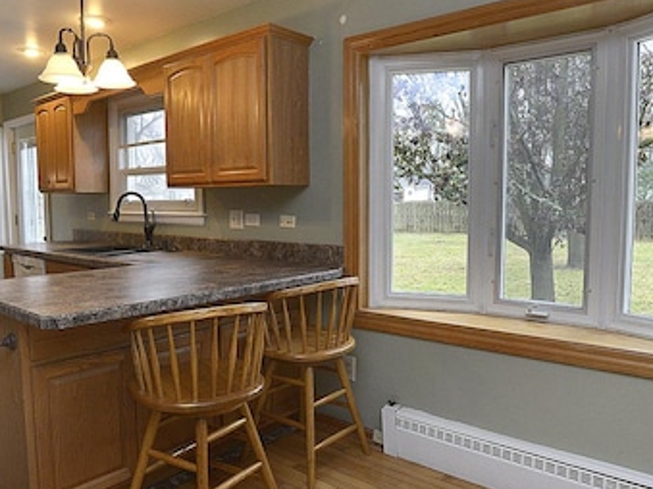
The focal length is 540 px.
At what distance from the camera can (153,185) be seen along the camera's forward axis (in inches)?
172

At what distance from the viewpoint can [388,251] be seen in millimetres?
2995

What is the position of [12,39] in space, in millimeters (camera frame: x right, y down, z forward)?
(-2356, -1530, 4239)

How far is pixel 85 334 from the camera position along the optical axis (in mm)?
2078

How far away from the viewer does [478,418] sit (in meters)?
2.47

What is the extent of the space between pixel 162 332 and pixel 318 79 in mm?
1646

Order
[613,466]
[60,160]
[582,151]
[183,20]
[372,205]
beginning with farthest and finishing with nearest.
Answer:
1. [60,160]
2. [183,20]
3. [372,205]
4. [582,151]
5. [613,466]

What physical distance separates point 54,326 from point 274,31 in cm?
191

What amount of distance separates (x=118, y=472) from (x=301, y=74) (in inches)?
86.1

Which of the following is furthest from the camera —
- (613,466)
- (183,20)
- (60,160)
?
(60,160)

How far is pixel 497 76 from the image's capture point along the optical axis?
2709 mm

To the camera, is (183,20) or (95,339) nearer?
(95,339)

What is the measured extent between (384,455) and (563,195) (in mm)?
1542

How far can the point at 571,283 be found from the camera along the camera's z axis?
2511 mm

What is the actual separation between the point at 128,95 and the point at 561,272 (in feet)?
11.2

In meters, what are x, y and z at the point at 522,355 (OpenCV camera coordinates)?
(0.86, 0.49, 2.33)

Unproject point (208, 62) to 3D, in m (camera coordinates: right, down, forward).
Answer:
(-0.67, -1.03, 3.19)

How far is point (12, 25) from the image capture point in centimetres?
393

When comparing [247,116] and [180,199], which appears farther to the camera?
[180,199]

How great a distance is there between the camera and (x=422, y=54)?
2.87 metres

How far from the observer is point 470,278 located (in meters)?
2.79

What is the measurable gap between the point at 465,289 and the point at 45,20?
131 inches
